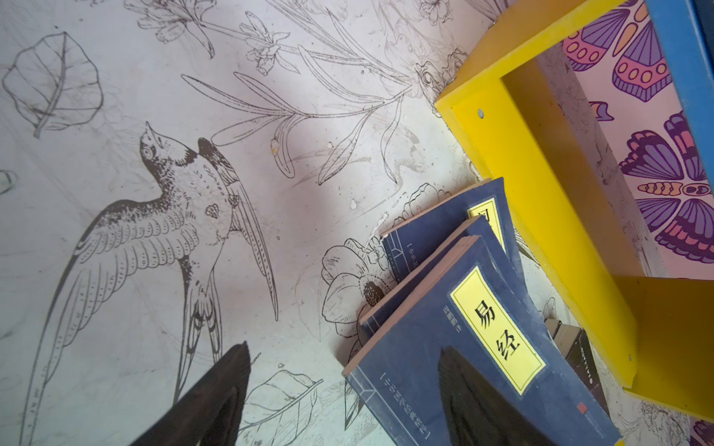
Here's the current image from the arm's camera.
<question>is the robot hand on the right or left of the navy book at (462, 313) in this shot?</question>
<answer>Left.</answer>
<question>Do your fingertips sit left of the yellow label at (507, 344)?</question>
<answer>Yes.</answer>
